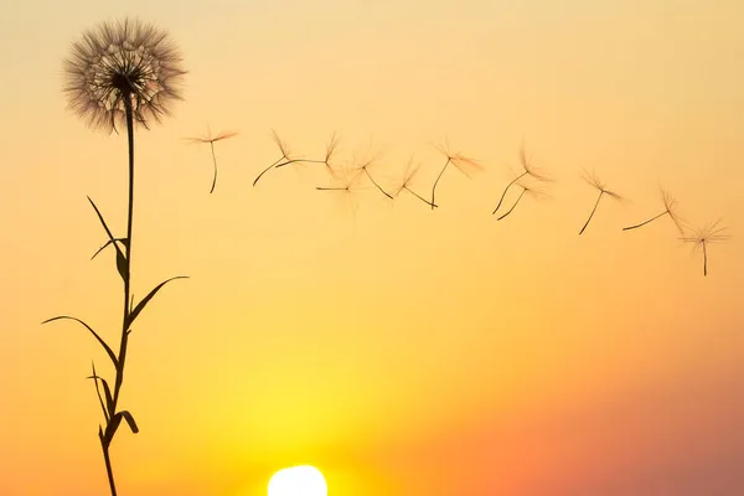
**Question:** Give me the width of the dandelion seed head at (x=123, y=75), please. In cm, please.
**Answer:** 7.7cm

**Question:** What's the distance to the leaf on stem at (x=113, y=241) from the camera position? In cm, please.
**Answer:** 79.8cm

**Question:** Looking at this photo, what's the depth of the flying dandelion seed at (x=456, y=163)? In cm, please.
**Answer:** 94.4cm

